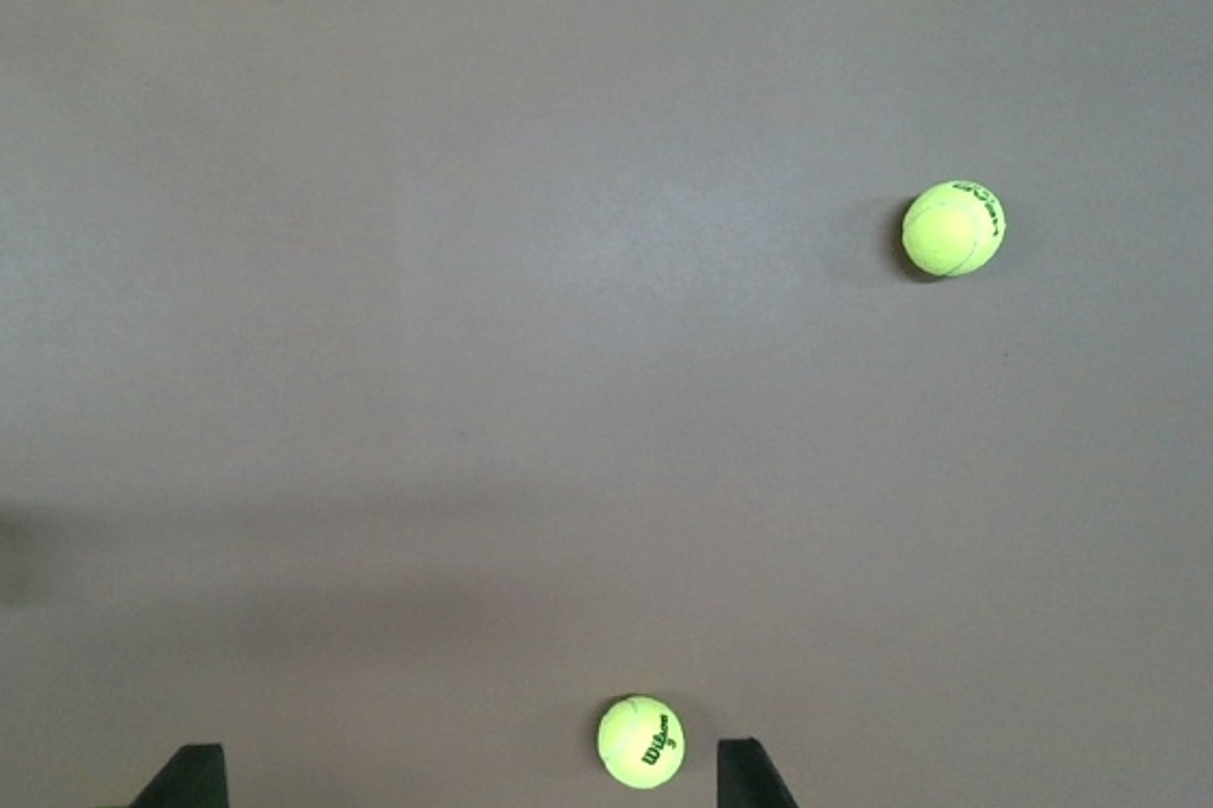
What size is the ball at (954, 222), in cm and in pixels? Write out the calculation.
Actual span: about 6.4 cm
Opposite edges: (954, 182), (954, 274)
Apparent span = 274 - 182 = 92 px
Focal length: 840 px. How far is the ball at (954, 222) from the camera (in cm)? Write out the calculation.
Depth = focal length * actual span / apparent span = 840 * 6.4 / 92 = 58.4 cm
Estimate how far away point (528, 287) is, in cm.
65.1
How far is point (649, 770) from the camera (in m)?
0.634
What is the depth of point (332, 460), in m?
0.673
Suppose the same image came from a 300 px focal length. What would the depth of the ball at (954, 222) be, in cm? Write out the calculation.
Depth = focal length * actual span / apparent span = 300 * 6.4 / 92 = 20.9 cm
